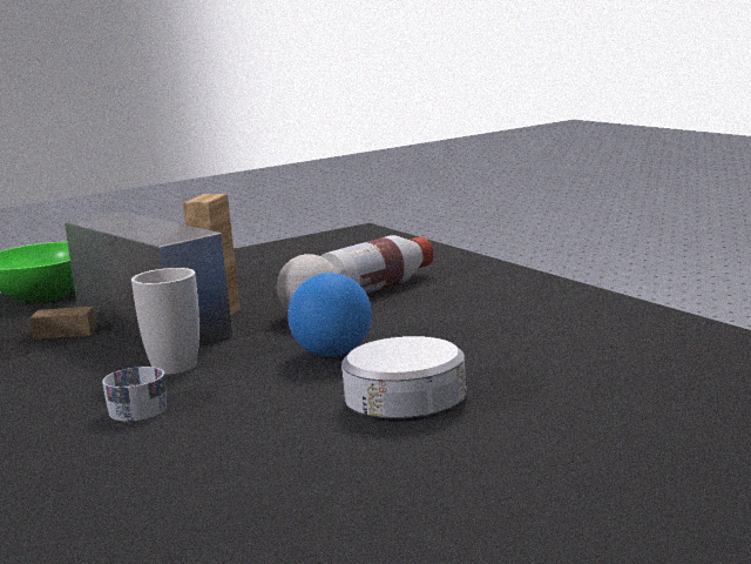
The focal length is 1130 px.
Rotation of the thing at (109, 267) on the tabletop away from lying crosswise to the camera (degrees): 51
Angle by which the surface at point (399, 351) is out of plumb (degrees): 90
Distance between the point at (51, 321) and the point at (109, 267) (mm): 73
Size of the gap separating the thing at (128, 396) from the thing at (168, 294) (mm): 50
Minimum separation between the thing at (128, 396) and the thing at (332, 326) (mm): 113
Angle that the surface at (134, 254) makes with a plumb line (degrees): 0
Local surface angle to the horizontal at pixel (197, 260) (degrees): 90
